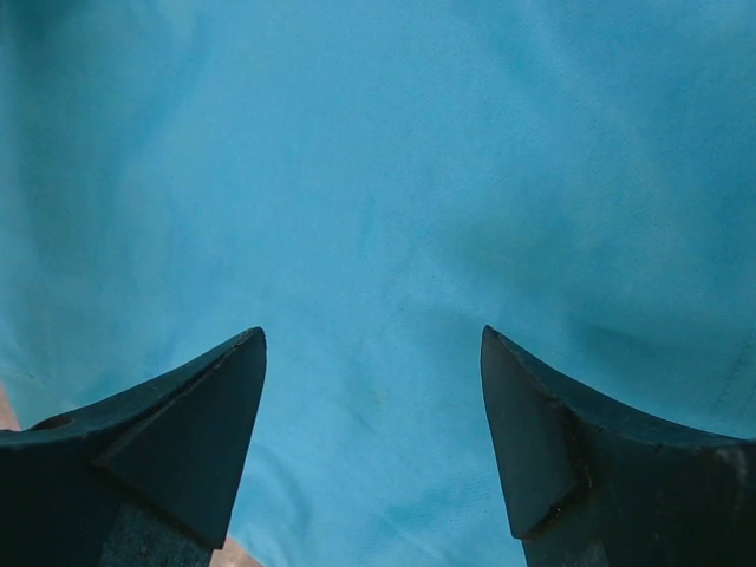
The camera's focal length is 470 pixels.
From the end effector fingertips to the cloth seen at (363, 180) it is nine centimetres.
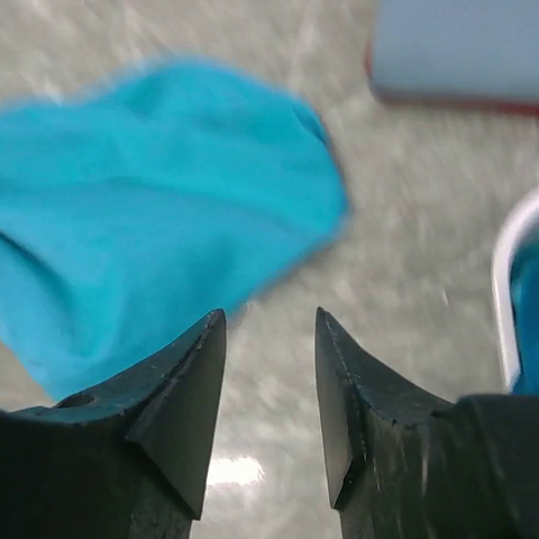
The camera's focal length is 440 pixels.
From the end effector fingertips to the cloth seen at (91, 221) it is thirty-five centimetres.
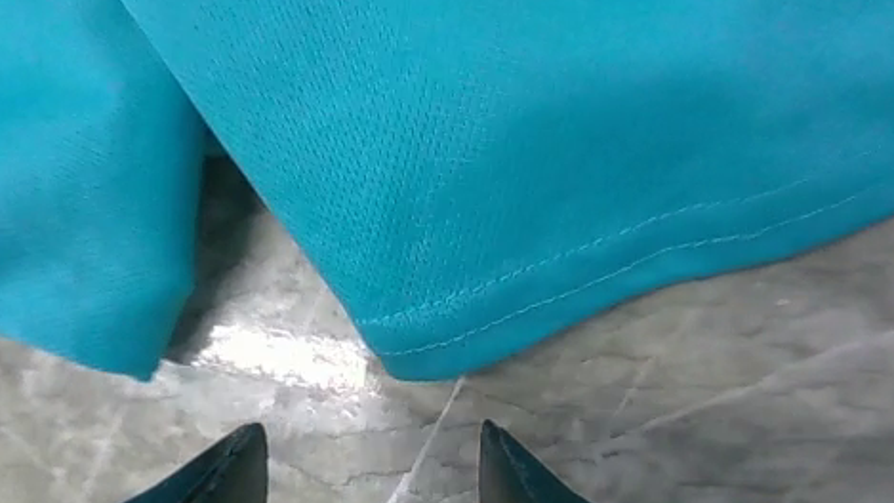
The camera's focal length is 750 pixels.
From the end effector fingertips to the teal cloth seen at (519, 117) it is seven centimetres.
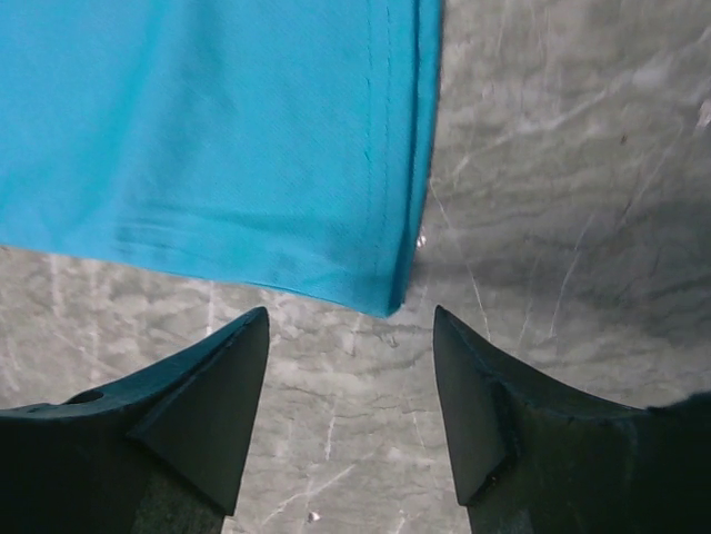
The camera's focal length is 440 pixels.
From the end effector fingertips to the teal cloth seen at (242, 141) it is nine centimetres.
